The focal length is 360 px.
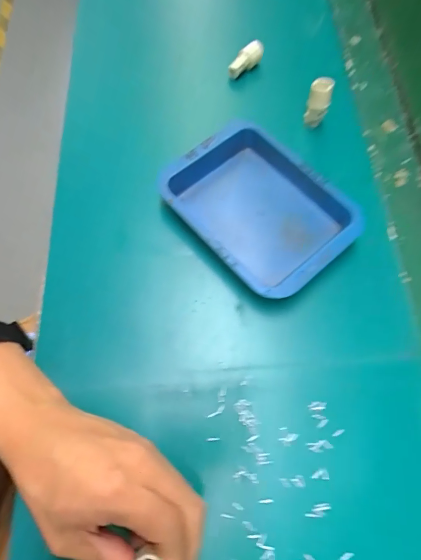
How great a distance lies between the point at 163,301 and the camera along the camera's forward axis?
1.013ft

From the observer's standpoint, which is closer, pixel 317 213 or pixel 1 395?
pixel 1 395

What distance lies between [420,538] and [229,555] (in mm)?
130

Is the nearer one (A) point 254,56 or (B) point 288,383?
(B) point 288,383

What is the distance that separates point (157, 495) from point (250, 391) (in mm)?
102

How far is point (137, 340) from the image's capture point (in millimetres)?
291

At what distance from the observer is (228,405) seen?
0.27 metres

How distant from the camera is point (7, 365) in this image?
0.25 m

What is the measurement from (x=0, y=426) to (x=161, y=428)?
0.340 ft

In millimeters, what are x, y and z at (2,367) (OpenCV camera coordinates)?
(-138, 58, 242)

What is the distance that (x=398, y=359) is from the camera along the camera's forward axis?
0.926ft

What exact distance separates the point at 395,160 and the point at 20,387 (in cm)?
37.7

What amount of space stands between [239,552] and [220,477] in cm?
4.6

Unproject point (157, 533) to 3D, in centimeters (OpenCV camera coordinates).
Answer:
(-2.8, 13.6, 19.1)

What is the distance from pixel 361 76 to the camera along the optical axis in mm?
393

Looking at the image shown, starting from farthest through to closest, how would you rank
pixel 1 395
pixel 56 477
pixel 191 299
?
pixel 191 299
pixel 1 395
pixel 56 477

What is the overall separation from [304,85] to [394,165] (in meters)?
0.21

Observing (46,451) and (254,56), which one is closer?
(46,451)

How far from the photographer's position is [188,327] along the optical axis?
0.30m

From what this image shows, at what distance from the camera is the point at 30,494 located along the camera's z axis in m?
0.20

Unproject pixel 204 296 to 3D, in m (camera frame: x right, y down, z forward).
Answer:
(-0.005, 0.015, 0.308)

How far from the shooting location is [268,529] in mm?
240

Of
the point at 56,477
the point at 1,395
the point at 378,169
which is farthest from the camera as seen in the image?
the point at 378,169
